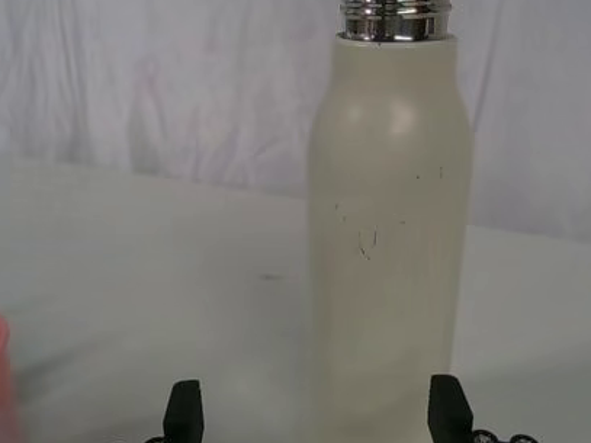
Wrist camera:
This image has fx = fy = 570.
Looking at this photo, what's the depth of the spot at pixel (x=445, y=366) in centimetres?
25.5 centimeters

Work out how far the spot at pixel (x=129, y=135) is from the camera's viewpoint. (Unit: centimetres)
74.9 centimeters

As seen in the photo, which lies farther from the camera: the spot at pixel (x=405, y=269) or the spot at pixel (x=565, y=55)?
the spot at pixel (x=565, y=55)

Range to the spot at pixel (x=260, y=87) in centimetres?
64.6 centimeters

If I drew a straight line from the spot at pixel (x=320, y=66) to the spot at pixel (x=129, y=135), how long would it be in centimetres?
28.7 centimeters

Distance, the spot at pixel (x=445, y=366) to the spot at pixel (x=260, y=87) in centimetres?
45.9 centimeters

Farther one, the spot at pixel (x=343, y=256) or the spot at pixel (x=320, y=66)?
the spot at pixel (x=320, y=66)

